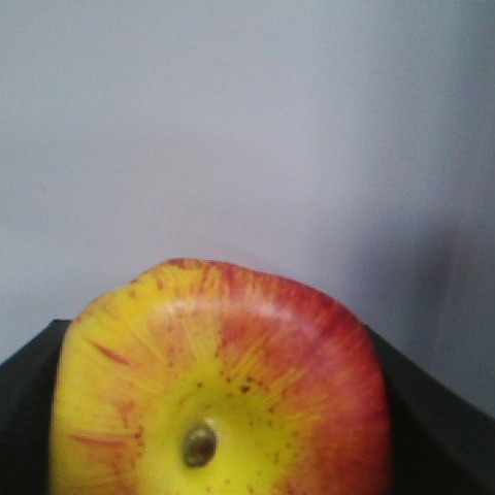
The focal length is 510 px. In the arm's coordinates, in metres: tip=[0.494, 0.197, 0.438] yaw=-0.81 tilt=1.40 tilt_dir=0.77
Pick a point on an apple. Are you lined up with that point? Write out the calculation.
Apple: at (224, 386)
Where the gripper would land if lowered vertically: (212, 355)
Offset right in the image ~ 0.003 m
Offset up in the image ~ -0.023 m
Image right, in the arm's axes = (cos(yaw), sin(yaw)) = (cos(-0.81), sin(-0.81)) = (0.689, -0.724)
Image up, in the arm's axes = (-sin(yaw), cos(yaw)) = (0.724, 0.689)
Move = offset right * image right + offset up * image up = 0.003 * (0.689, -0.724) + (-0.023) * (0.724, 0.689) = (-0.015, -0.018) m
New position = tip + move = (0.494, 0.197) + (-0.015, -0.018) = (0.479, 0.179) m
Distance to move = sqrt((-0.015)**2 + (-0.018)**2) = 0.023 m
Lined up (within 0.02 m)? 0.023 >= 0.02, so no
